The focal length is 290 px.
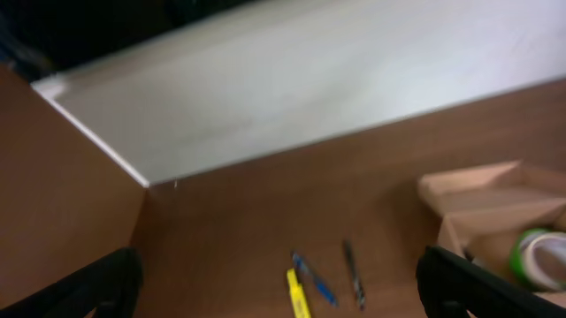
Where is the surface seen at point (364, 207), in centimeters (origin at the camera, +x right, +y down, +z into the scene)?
(18.3, 10.9, 65.5)

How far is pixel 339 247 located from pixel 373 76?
41.0 centimetres

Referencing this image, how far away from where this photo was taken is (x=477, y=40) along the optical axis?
0.644 metres

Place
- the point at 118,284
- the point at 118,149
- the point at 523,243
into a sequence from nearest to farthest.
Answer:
1. the point at 118,284
2. the point at 523,243
3. the point at 118,149

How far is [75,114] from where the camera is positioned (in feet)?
2.334

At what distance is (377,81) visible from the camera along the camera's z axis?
2.310 feet

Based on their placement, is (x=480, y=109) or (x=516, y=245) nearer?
(x=516, y=245)

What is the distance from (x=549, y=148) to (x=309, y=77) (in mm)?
548

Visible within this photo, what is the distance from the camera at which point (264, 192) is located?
76.9 centimetres

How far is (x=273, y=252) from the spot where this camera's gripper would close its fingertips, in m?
0.581

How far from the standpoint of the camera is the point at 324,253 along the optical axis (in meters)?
0.612

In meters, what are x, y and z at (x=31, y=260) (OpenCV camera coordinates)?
(-0.481, 0.192, 0.541)

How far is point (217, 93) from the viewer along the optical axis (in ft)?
2.291

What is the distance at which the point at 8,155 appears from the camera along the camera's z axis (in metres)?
0.555

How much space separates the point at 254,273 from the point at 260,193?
0.704ft

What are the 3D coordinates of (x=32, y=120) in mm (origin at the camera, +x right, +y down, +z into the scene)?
(-550, -85, 620)

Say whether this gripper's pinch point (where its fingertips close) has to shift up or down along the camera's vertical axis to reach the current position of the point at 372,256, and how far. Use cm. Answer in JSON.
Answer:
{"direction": "down", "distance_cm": 16.3}

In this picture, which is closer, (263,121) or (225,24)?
(225,24)

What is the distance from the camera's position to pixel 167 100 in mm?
703

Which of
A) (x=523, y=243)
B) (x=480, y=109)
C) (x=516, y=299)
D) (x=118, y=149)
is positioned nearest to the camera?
(x=516, y=299)

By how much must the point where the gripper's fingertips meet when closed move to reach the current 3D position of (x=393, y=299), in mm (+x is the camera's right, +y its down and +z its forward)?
(200, 221, 422)

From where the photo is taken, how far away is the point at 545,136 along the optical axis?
25.07 inches

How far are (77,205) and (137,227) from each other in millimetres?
189

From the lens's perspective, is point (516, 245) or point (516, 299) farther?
point (516, 245)

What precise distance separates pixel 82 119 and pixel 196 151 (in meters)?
0.292

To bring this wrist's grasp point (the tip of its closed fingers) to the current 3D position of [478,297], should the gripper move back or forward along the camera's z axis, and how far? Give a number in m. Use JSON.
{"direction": "back", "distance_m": 0.028}

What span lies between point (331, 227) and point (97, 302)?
604mm
